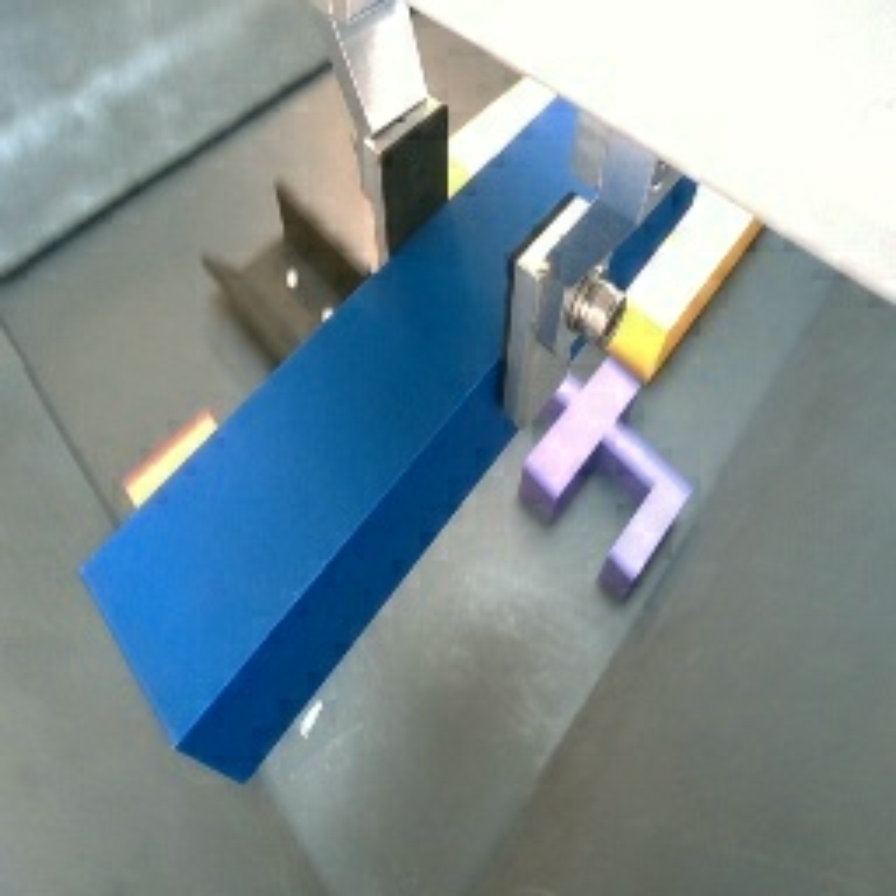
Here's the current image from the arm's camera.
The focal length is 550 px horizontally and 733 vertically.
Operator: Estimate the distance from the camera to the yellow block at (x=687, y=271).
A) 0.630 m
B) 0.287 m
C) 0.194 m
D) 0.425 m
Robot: D
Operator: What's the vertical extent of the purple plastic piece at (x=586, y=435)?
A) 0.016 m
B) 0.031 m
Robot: B
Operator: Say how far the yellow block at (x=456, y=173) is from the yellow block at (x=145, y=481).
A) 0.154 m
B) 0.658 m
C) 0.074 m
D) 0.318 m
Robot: D
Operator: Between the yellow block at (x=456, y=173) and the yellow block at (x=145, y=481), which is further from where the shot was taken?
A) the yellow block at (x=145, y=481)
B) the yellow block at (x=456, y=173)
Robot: B
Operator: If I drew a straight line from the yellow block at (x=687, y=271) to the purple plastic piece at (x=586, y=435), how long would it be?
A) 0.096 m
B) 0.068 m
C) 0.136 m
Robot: C
